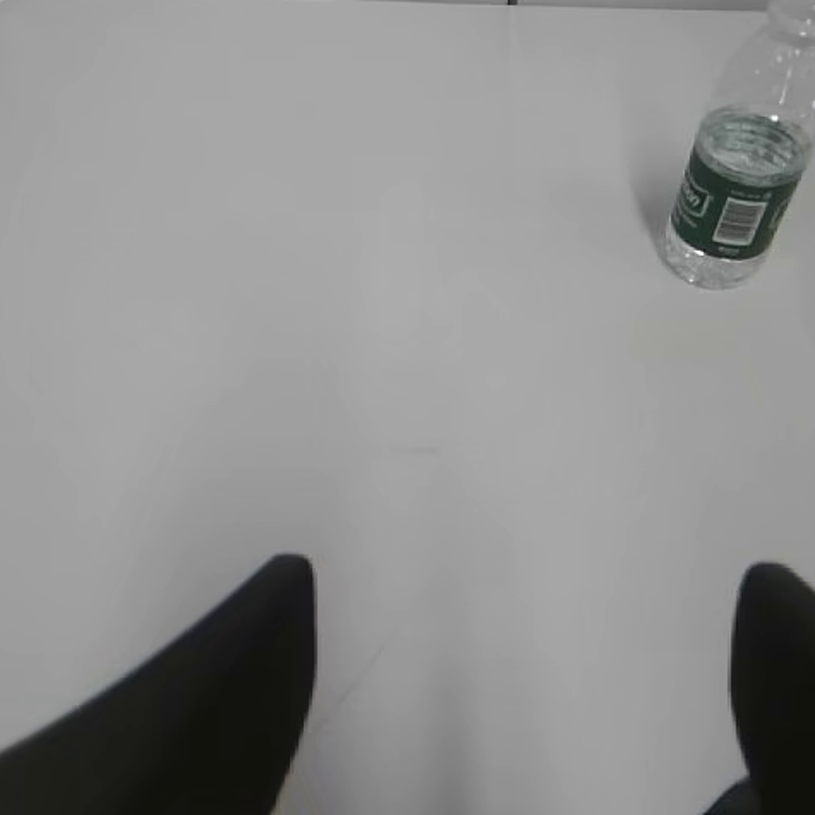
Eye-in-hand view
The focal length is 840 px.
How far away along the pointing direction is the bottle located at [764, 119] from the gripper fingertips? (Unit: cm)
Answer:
34 cm more.
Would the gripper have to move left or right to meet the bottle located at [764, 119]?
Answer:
The answer is right.
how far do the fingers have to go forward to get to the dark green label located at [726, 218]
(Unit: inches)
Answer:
About 14 in, forward only.
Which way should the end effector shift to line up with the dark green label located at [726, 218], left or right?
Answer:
Hmm, right.
